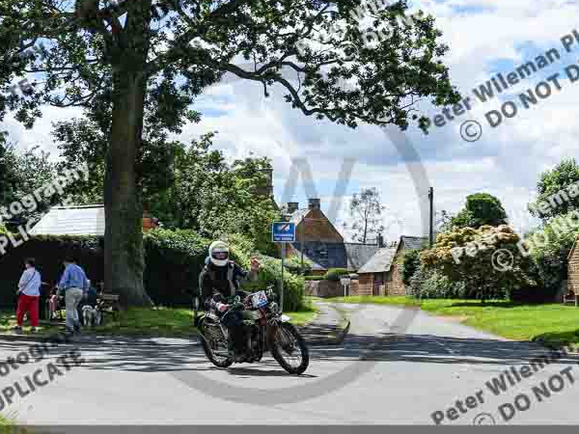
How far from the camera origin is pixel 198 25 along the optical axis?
948 inches

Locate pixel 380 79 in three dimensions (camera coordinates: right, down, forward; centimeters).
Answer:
(257, -388, 2534)

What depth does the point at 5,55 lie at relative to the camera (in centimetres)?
2270

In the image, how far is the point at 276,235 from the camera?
939 inches

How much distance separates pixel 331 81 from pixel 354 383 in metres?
15.4

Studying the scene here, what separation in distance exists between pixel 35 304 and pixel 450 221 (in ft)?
199

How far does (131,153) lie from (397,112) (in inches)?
307

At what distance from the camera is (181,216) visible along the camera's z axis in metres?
58.3

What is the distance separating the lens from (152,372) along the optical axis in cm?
1300

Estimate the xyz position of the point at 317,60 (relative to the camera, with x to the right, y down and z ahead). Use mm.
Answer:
(826, -4561, 26104)

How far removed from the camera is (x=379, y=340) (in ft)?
75.7

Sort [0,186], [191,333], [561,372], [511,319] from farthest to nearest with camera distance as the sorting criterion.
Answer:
[0,186]
[511,319]
[191,333]
[561,372]

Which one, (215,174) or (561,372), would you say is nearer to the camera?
(561,372)

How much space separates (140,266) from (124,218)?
171 cm

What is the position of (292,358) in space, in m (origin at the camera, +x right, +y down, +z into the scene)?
(0.05, 2.02, 12.76)

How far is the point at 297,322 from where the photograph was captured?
1116 inches

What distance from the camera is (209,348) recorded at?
13590mm

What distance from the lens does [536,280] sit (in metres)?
47.9

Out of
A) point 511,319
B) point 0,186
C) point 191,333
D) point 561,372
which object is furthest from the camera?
point 0,186

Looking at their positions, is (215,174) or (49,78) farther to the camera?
(215,174)

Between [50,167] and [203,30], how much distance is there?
2006 inches

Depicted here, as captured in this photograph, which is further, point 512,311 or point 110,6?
point 512,311

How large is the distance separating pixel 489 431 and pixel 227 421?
2435mm
